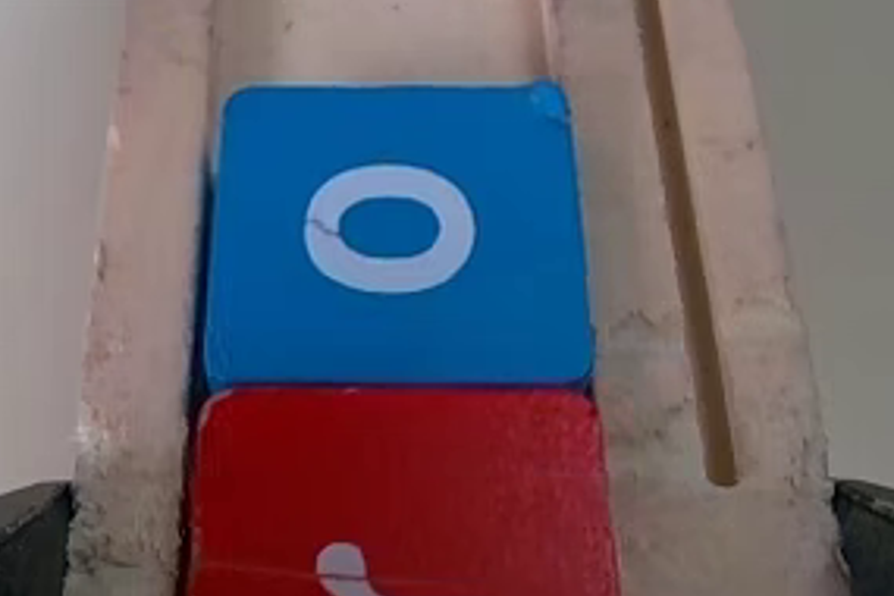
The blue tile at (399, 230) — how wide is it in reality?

Roughly 31 millimetres.

